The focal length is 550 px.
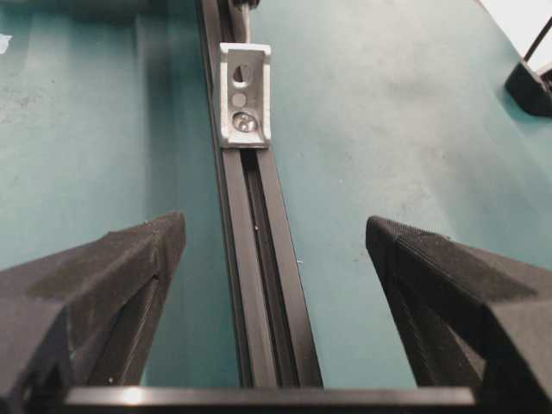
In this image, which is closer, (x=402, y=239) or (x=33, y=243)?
(x=402, y=239)

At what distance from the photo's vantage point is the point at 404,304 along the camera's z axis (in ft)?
0.450

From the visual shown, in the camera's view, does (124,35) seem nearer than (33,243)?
No

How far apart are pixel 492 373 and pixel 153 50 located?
0.827 feet

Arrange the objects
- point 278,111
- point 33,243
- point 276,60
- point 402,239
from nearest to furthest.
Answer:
point 402,239 → point 33,243 → point 278,111 → point 276,60

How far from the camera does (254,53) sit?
0.662 ft

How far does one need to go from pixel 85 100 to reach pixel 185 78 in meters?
0.052

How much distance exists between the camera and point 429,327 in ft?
0.425

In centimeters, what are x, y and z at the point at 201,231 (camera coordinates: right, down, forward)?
(-2.6, 1.1, 22.0)

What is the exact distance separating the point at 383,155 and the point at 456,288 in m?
0.177

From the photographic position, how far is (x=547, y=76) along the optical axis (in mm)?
335

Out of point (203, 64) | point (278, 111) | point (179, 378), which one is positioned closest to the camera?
point (179, 378)

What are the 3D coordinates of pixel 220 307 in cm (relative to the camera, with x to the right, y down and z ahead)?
(-1.7, 3.8, 19.9)

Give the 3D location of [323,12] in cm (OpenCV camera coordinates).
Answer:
(3.6, -12.4, 35.4)

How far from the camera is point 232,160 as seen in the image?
0.651 feet

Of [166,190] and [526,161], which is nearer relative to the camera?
[166,190]

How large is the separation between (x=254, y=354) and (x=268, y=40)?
0.220 metres

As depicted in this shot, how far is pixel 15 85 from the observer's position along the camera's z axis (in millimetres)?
257

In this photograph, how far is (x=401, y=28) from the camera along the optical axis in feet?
1.178

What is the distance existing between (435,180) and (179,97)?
13.2cm

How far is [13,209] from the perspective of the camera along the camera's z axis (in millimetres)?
212

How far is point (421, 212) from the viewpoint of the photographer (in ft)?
0.821

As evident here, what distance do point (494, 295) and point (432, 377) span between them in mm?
36
